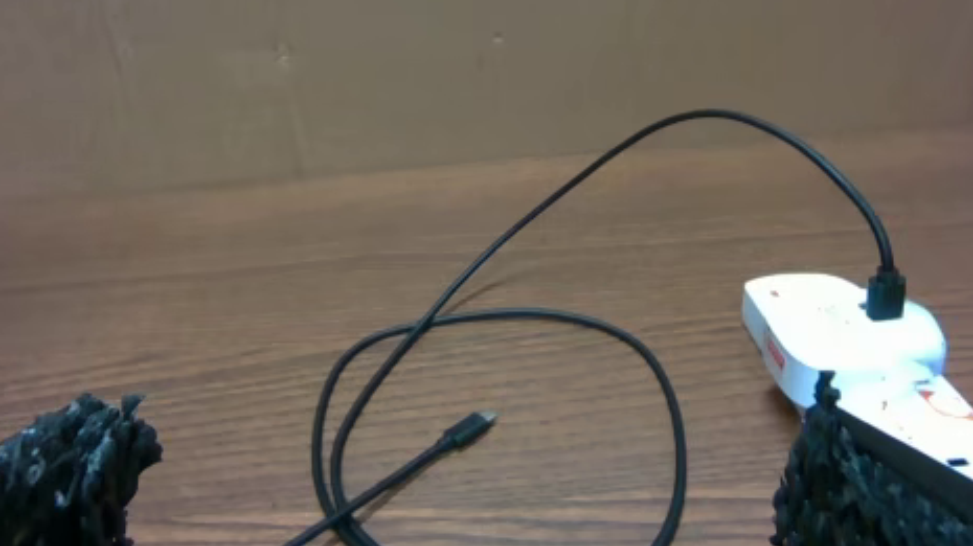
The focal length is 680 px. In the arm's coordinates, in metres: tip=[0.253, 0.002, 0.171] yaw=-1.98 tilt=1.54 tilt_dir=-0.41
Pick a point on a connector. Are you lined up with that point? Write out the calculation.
Connector: at (884, 308)
Spot straight below the gripper: below the picture
Gap right in the picture ≈ 0.170 m
Gap up in the picture ≈ 0.169 m
Picture right, in the arm's axes = (cos(yaw), sin(yaw)) = (cos(-1.98), sin(-1.98)) = (-0.398, -0.917)
Picture up, in the arm's axes = (-sin(yaw), cos(yaw)) = (0.917, -0.398)
Move = gap right × picture right + gap up × picture up = 0.170 × (-0.398, -0.917) + 0.169 × (0.917, -0.398) = (0.087, -0.223) m
New position = tip + move = (0.253, 0.002) + (0.087, -0.223) = (0.340, -0.221) m
Length of the move = √(0.087² + (-0.223)²) = 0.239 m
Lined up (within 0.02 m)? 0.239 ≥ 0.02, so no
